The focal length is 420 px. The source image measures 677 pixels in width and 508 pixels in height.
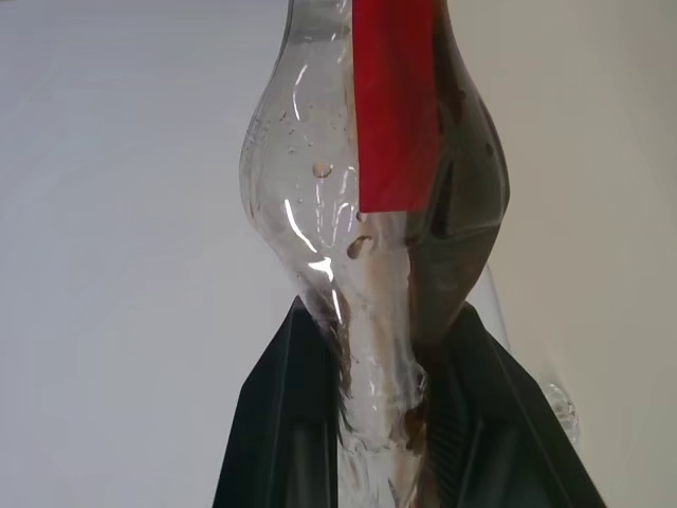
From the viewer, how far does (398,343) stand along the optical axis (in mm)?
67

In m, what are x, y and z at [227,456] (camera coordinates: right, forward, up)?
(-0.016, 0.059, -0.029)

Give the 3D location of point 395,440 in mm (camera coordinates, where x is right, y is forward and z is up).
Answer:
(10, 74, -33)

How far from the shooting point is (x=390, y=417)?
7.1cm

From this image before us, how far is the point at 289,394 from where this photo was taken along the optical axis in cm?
6.3

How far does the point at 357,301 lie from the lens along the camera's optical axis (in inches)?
2.58

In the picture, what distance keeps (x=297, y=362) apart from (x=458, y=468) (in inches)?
1.22

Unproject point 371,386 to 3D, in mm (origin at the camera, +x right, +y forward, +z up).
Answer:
(6, 69, -22)

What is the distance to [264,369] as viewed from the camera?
2.65 inches

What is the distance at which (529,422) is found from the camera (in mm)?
63

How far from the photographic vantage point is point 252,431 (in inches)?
2.39

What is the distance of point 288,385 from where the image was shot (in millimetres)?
64

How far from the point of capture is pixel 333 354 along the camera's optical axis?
2.79 inches
